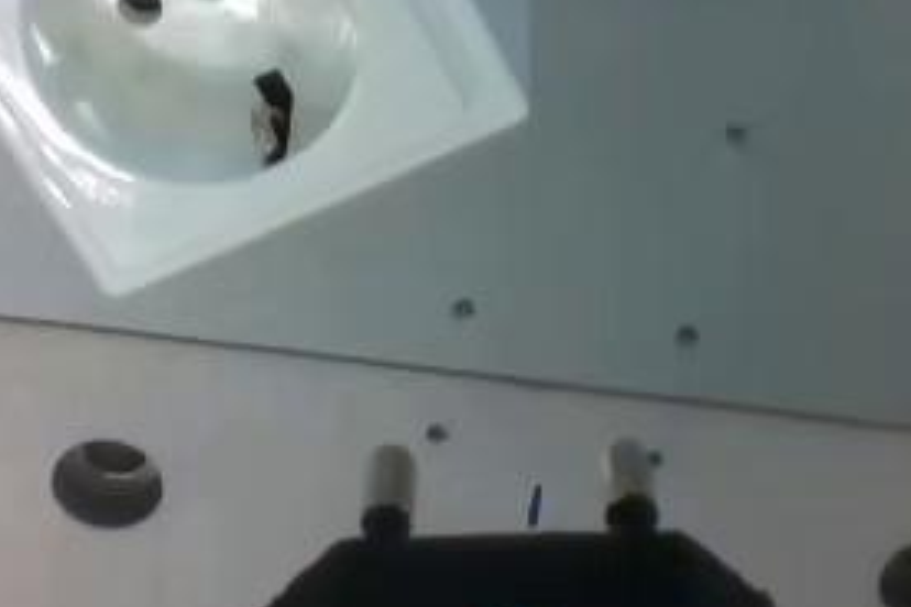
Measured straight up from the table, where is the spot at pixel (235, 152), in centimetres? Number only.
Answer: 4.6
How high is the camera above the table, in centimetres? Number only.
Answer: 26.8
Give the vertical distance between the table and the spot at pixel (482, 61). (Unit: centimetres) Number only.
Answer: 5.0
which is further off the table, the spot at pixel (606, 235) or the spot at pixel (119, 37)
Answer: spot at pixel (119, 37)
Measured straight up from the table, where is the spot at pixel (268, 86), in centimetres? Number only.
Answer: 3.5
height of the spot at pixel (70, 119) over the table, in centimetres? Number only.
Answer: 5.0
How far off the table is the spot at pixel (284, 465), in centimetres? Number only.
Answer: 0.0
